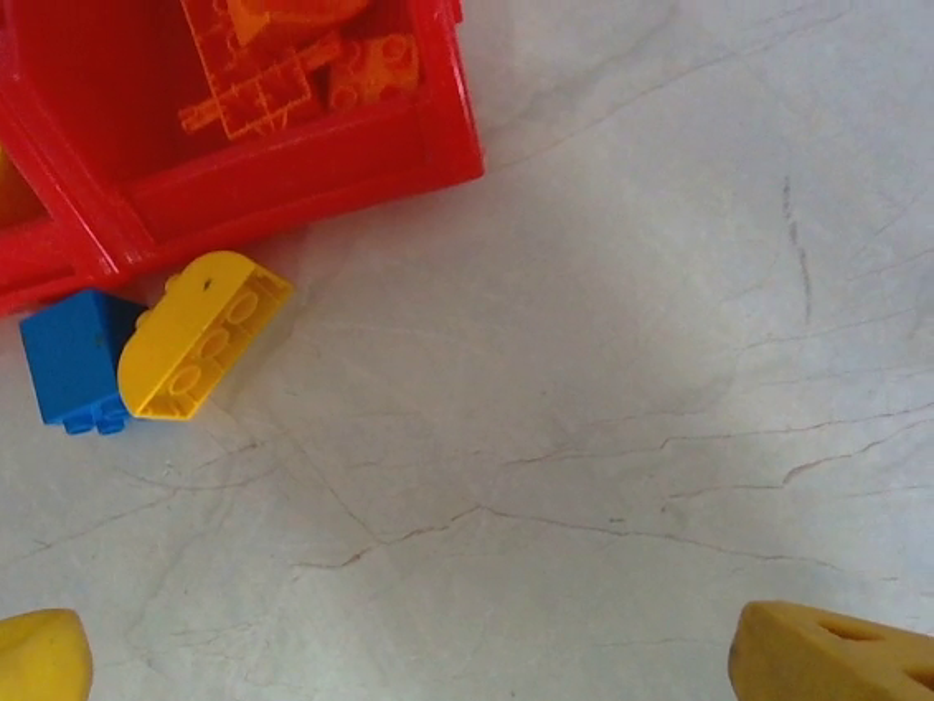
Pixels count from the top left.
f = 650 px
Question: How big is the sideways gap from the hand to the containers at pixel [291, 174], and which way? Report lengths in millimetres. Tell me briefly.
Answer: 34 millimeters left or so.

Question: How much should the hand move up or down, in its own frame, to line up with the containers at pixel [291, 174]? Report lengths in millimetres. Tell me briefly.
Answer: Target offset 48 millimeters up.

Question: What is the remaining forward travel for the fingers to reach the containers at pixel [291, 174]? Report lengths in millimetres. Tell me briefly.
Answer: 132 millimeters.

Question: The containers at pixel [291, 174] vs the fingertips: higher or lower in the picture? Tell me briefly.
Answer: In the picture, the containers at pixel [291, 174] appears higher than the fingertips.

